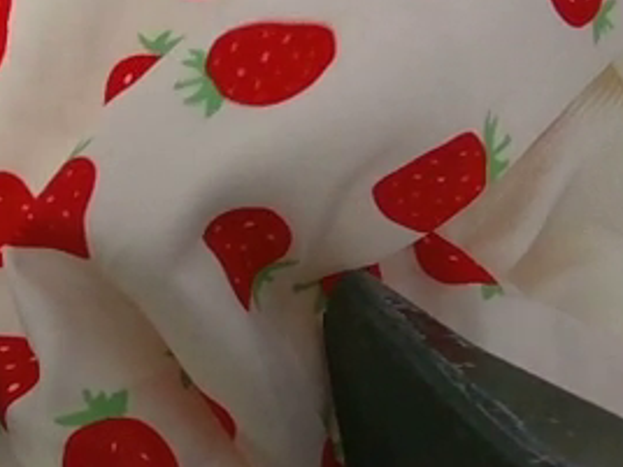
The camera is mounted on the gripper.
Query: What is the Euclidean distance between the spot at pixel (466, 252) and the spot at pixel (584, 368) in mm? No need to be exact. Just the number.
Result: 23
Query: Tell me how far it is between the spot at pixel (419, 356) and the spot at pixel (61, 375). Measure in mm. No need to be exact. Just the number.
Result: 48
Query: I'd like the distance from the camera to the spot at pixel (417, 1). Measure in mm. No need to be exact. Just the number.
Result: 138
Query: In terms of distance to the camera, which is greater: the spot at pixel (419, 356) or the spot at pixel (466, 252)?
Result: spot at pixel (466, 252)
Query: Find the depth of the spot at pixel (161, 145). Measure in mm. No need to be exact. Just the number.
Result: 129
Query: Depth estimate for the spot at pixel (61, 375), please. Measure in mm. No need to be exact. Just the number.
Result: 130
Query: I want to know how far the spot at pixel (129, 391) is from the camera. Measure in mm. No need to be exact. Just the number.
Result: 134
